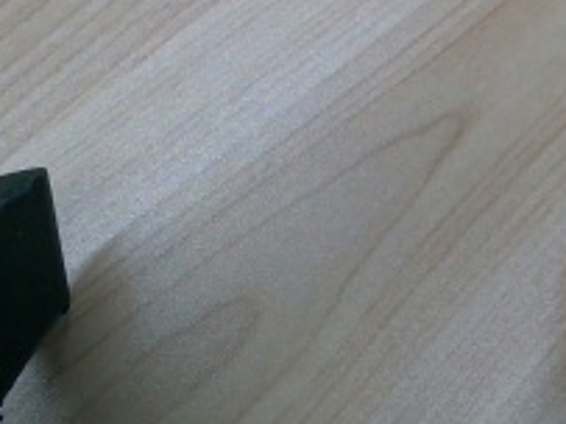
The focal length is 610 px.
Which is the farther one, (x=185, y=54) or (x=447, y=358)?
(x=185, y=54)

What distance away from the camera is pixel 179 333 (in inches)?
3.80

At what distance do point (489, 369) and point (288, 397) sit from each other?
0.031 metres

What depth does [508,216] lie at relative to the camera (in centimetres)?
10.1

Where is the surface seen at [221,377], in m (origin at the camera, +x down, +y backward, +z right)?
(0.025, -0.094, -0.009)

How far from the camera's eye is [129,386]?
3.70 inches

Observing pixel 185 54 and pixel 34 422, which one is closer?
pixel 34 422

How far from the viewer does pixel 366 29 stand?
11.6 centimetres

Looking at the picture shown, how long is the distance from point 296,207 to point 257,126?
1.7 centimetres

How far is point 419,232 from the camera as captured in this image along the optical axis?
10.1cm

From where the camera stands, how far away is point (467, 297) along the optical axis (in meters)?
0.096

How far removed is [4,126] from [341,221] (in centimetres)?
6.3

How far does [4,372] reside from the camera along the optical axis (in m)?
0.073

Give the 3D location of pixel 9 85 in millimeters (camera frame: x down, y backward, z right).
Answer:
(-24, -115, -50)

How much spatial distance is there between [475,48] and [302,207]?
4.6 cm

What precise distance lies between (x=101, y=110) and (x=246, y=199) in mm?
32

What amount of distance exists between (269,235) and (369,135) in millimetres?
26

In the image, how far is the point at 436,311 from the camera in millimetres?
96

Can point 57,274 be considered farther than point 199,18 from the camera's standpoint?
No

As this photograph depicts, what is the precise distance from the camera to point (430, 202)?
0.103 meters

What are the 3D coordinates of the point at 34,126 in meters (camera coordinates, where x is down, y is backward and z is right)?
(-0.015, -0.111, -0.044)
